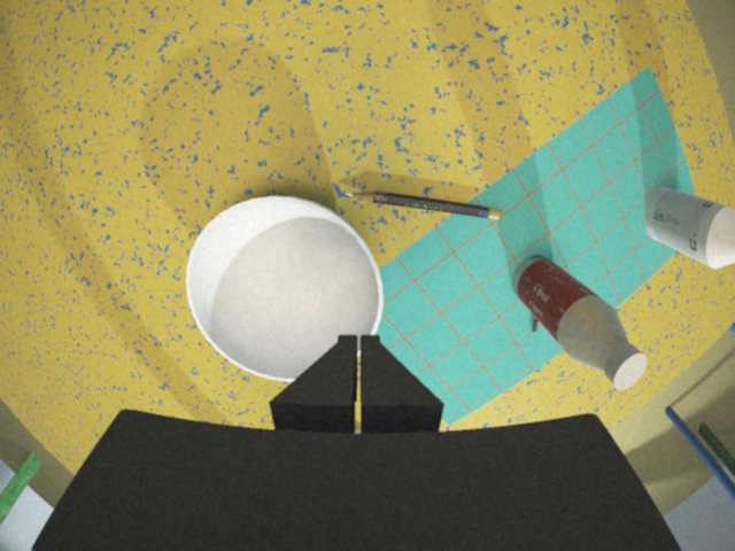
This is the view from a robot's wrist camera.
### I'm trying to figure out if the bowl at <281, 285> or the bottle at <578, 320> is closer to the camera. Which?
bottle

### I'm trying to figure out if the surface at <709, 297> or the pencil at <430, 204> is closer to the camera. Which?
pencil at <430, 204>

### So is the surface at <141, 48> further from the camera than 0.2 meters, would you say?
yes

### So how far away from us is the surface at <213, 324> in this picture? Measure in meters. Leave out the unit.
0.283

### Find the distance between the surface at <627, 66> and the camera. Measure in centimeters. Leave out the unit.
24.6

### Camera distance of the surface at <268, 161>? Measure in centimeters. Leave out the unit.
28.6

